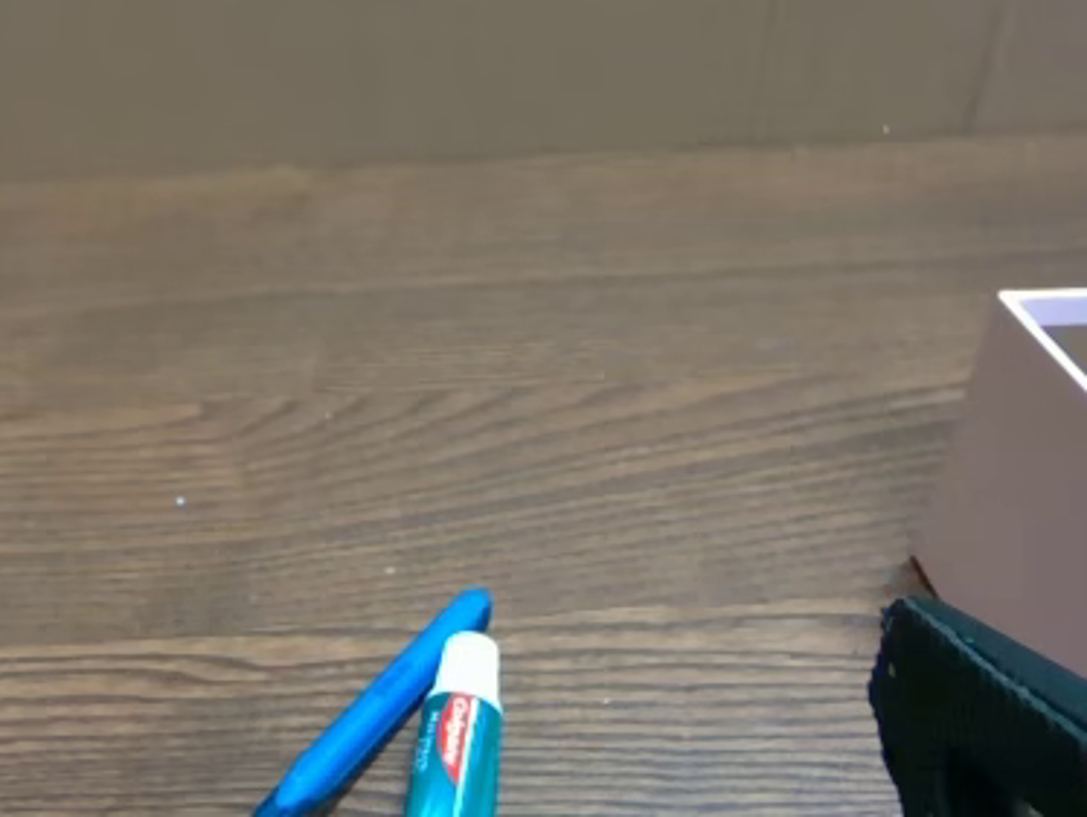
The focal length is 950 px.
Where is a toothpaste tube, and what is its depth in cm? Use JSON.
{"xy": [460, 716], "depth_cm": 24.4}
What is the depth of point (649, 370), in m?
0.41
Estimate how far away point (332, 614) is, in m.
0.30
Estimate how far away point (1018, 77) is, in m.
0.60
